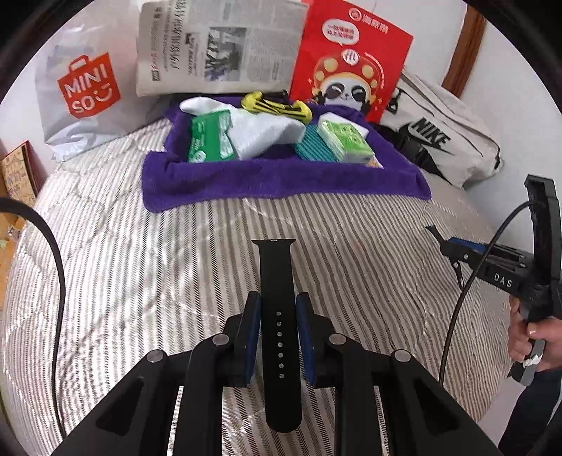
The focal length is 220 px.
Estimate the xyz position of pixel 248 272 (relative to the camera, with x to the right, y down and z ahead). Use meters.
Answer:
(-0.023, 0.023, 0.168)

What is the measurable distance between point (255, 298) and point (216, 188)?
0.423 feet

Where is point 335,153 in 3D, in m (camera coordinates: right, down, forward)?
(0.074, -0.113, 0.249)

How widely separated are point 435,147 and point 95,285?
23.57 inches

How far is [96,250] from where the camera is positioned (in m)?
0.15

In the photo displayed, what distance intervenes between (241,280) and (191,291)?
3.9cm

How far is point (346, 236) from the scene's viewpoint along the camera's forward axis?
0.21m

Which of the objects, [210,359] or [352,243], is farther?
[352,243]

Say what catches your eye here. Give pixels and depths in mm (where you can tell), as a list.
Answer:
- striped quilt (140, 246): 162 mm
- purple towel (281, 175): 203 mm
- sock (260, 133): 191 mm
- MINISO bag (87, 88)
- holed strap (279, 330): 104 mm

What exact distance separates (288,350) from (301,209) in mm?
150

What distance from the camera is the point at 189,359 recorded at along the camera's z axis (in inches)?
2.43

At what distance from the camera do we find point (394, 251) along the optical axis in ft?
0.69

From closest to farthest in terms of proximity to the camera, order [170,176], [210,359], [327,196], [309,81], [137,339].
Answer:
[210,359] < [137,339] < [170,176] < [327,196] < [309,81]

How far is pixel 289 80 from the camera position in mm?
302

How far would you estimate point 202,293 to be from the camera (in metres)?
0.15

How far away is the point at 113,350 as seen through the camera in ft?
0.35

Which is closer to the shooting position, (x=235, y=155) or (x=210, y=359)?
(x=210, y=359)

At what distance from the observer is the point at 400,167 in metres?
0.28
